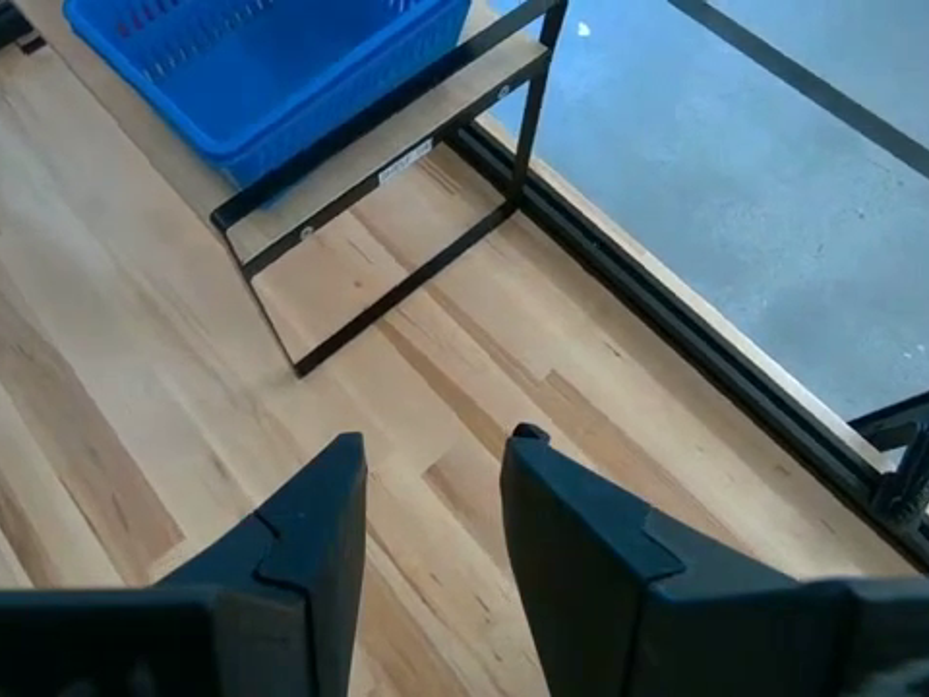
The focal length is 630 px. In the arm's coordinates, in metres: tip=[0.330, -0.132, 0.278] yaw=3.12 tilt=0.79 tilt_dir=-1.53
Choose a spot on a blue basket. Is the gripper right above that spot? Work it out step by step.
Blue basket: at (256, 70)
Going straight down, the gripper lands at: (430, 581)
Gap right in the image: about -0.083 m
Gap up in the image: about 0.234 m
Image right, in the arm's axes = (cos(yaw), sin(yaw)) = (cos(3.12), sin(3.12)) = (-1.000, 0.022)
Image up, in the arm's axes = (-sin(yaw), cos(yaw)) = (-0.022, -1.000)
Move = gap right * image right + gap up * image up = -0.083 * (-1.000, 0.022) + 0.234 * (-0.022, -1.000) = (0.078, -0.236) m
New position = tip + move = (0.330, -0.132) + (0.078, -0.236) = (0.408, -0.368) m
Length of the move = sqrt(0.078^2 + (-0.236)^2) = 0.249 m
Lined up (within 0.02 m)? 0.249 >= 0.02, so no
